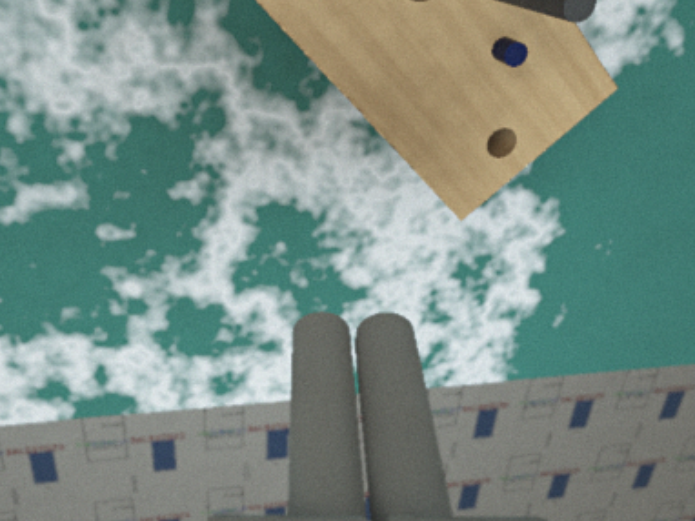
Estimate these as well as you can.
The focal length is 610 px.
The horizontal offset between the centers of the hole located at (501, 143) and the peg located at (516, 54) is 2.9 centimeters.
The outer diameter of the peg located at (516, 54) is 0.7 centimeters.
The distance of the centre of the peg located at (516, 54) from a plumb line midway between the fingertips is 7.4 centimeters.
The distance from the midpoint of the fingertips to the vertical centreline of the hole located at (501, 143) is 6.4 centimeters.
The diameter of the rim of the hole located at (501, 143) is 1.0 centimeters.
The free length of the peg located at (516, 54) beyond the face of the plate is 0.8 centimeters.
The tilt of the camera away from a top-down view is 34 degrees.
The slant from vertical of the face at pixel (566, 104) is 90 degrees.
